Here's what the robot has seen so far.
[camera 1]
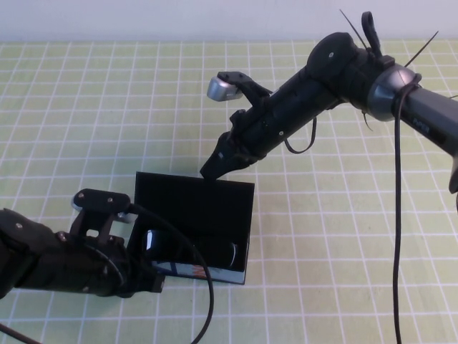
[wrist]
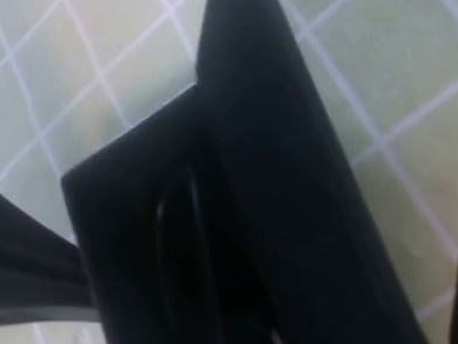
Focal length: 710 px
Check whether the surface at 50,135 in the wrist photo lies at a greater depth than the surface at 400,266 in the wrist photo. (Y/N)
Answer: Y
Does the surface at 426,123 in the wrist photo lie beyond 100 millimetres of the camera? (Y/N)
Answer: Y
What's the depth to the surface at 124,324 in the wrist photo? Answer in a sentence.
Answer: It's about 224 millimetres away.
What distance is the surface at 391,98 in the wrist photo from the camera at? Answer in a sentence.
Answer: It's roughly 247 millimetres from the lens.
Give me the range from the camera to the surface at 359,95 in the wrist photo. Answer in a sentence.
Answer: It's 254 millimetres away.
